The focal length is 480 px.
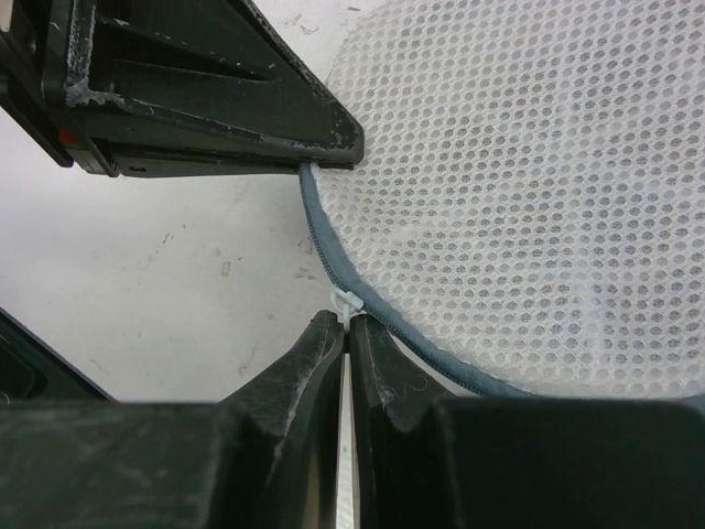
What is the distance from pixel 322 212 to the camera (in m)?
0.152

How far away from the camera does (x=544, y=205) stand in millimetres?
146

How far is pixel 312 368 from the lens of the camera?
96 mm

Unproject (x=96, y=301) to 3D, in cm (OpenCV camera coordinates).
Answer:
(-18.8, 2.7, 35.0)

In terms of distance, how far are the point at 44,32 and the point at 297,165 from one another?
0.075 metres

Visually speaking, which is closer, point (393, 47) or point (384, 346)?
point (384, 346)

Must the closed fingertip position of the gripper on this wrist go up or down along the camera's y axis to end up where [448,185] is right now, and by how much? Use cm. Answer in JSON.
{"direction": "up", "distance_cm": 4.3}

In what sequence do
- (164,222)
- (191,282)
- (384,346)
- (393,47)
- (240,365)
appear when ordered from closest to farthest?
(384,346) < (393,47) < (240,365) < (191,282) < (164,222)

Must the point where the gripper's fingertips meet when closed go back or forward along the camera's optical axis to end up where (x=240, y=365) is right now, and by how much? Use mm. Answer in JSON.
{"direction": "forward", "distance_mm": 144}

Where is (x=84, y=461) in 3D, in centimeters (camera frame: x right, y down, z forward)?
(-1.8, 1.3, 3.1)

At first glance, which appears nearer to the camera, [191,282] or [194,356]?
[194,356]

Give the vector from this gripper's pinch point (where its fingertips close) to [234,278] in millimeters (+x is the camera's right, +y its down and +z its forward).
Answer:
(-77, -9, 171)

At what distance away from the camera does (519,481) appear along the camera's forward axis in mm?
30

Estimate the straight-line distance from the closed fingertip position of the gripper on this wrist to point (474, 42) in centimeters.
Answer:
10.8

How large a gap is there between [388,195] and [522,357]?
64 mm

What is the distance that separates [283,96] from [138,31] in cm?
4.2

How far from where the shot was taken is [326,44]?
15.15 inches

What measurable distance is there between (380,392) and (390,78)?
0.413ft

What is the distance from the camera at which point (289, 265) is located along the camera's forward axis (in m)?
0.311

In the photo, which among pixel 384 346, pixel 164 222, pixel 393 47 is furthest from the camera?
pixel 164 222

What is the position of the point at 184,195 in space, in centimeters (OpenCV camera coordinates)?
(-12.8, -5.3, 36.6)

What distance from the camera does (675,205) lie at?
0.133 m

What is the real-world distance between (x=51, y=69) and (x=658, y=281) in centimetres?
16.5

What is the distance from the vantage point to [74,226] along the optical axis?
1.282ft

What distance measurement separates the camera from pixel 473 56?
0.167 meters

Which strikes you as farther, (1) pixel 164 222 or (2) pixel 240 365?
(1) pixel 164 222
